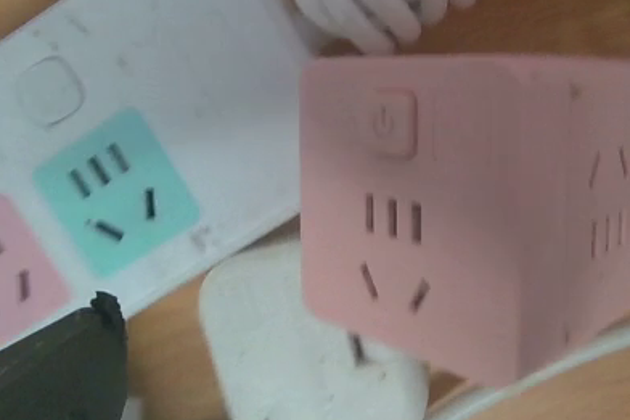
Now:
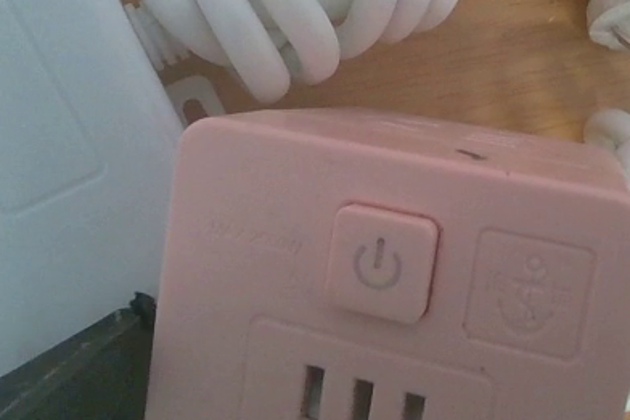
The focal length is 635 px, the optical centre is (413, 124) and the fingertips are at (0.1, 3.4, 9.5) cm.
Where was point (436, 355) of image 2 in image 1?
[422, 176]
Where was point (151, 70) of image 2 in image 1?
[303, 48]
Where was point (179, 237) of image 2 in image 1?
[303, 129]
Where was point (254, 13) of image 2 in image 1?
[356, 5]
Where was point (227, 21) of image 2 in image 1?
[340, 13]
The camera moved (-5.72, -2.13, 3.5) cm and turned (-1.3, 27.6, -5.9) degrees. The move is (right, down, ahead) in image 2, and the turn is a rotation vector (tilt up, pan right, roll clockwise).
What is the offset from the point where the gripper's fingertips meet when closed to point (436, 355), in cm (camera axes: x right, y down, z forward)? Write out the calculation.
Same point in image 1: (422, 176)
Lens distortion: small
With the camera's turn undone = (422, 176) rotated by (1.3, -27.6, 5.9) degrees = (88, 150)
Disparity in x = 88 - 436 = -348 px
Pixels from centre = 88 - 413 = -325 px
Depth = (focal length × move right - pixels from centre × move ahead) / disparity = (635 × (-5.72) - (-325) × 3.5) / (-348) = (-3632.2 - (-1137.5)) / (-348) = -2494.7 / (-348) = 7.2 cm
Right of the camera = (x - centre x) × depth / focal length = (436 - 413) × 7.2 / 635 = 0.3 cm
Down from the camera = (y - centre y) × depth / focal length = (355 - 124) × 7.2 / 635 = 2.6 cm
From the fingertips = (right, down, depth) - fingertips = (0.3, 2.6, 7.2) - (0.1, 3.4, 9.5) = (0.2, -0.8, -2.3) cm
Would the fingertips close on that exact spot? maybe
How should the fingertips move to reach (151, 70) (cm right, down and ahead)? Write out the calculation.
Same point in image 1: (303, 48)
Lens distortion: small
With the camera's turn undone = (303, 48) rotated by (1.3, -27.6, 5.9) degrees = (-61, -19)
Disparity in x = -61 - 151 = -212 px
Pixels from centre = -61 - 413 = -474 px
Depth = (focal length × move right - pixels from centre × move ahead) / disparity = (635 × (-5.72) - (-474) × 3.5) / (-212) = (-3632.2 - (-1659)) / (-212) = -1973.2 / (-212) = 9.3 cm
Right of the camera = (x - centre x) × depth / focal length = (151 - 413) × 9.3 / 635 = -3.8 cm
Down from the camera = (y - centre y) × depth / focal length = (70 - 124) × 9.3 / 635 = -0.8 cm
From the fingertips = (right, down, depth) - fingertips = (-3.8, -0.8, 9.3) - (0.1, 3.4, 9.5) = (-3.9, -4.2, -0.2) cm
Would the fingertips close on that exact spot? no
